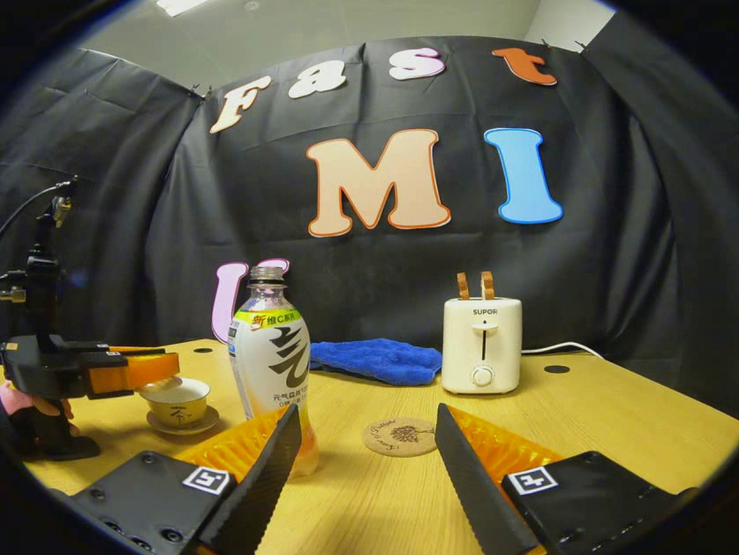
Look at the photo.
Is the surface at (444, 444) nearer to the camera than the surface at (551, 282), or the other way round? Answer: The surface at (444, 444).
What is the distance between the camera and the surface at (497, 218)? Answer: 593 mm.
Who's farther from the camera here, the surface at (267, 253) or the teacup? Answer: The surface at (267, 253).
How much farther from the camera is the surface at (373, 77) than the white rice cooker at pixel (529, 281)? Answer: Not in view.
